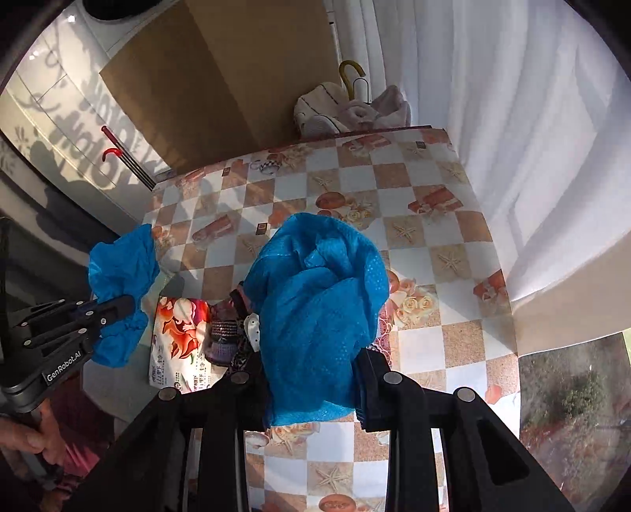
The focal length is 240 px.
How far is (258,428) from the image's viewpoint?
6.9cm

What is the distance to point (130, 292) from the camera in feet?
0.53

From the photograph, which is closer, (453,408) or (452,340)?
(453,408)

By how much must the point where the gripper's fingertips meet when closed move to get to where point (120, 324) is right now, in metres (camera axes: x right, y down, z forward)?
(-0.167, 0.010, 0.022)

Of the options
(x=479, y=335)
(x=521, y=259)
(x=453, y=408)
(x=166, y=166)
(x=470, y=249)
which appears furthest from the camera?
(x=166, y=166)

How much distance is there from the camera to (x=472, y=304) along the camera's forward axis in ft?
1.02

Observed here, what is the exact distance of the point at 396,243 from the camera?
37.3 cm

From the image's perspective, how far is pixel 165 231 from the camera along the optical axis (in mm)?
490

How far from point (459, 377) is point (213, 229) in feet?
1.66

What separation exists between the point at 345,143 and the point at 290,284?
469 millimetres

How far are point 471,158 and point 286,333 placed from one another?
46.8cm

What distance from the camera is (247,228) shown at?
0.44 metres

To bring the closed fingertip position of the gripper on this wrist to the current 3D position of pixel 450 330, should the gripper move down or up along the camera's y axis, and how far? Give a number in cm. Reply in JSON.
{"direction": "down", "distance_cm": 5.1}

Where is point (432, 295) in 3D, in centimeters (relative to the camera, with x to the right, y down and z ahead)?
(16.9, 3.8, 33.2)

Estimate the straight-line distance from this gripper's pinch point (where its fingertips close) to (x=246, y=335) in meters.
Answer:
0.22

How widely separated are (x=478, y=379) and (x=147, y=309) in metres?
0.52

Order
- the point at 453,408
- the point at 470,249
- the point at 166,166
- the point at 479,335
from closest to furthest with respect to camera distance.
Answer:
the point at 453,408 < the point at 479,335 < the point at 470,249 < the point at 166,166

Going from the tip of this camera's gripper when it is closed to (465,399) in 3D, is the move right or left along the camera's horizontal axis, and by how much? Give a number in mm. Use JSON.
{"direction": "right", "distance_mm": 49}

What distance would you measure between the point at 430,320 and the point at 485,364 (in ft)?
0.37

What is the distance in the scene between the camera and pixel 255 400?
75mm

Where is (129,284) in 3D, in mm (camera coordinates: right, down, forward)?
(-154, 12, 157)

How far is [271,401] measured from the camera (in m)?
0.08

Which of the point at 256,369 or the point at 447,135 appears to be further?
the point at 447,135

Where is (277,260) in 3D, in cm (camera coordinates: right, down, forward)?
(-1.8, -0.4, 11.0)

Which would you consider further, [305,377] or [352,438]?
[352,438]

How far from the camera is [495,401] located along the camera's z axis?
9.68 inches

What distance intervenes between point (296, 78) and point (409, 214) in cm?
57.5
